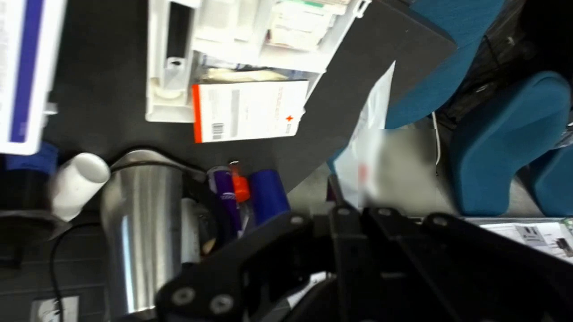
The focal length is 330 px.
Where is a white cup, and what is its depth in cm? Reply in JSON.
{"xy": [80, 178], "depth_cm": 46.2}
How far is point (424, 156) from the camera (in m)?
1.858
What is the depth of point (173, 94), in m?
0.378
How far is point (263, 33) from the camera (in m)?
0.327
